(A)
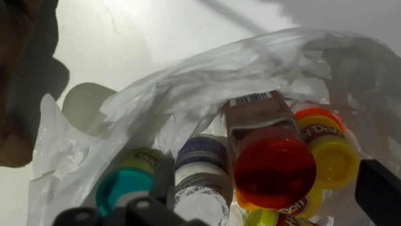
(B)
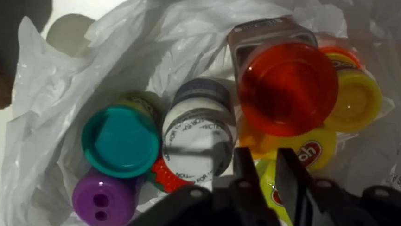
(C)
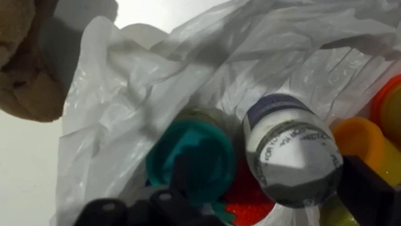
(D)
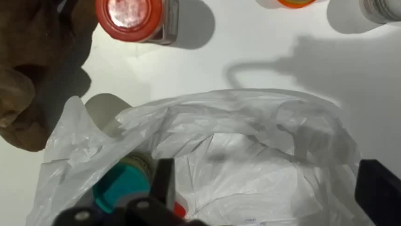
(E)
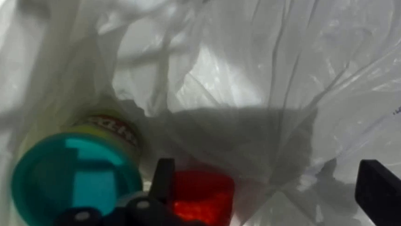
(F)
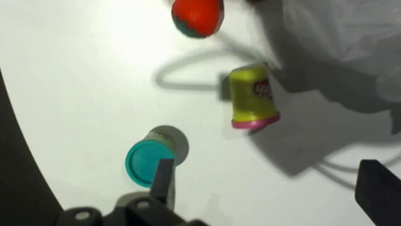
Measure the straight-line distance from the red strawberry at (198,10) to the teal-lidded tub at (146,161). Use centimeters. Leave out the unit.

15.3

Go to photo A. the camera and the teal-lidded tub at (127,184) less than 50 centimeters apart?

yes

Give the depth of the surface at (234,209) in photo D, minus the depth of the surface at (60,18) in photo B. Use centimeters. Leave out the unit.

10.5

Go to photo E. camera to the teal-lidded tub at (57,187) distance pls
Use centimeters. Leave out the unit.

13.6

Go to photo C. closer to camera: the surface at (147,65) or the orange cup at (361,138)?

surface at (147,65)

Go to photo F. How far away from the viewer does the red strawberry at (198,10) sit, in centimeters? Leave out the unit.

29.6

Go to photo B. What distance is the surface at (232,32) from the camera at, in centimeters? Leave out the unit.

21.2

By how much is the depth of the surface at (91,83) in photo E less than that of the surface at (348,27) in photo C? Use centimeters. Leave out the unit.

2.5

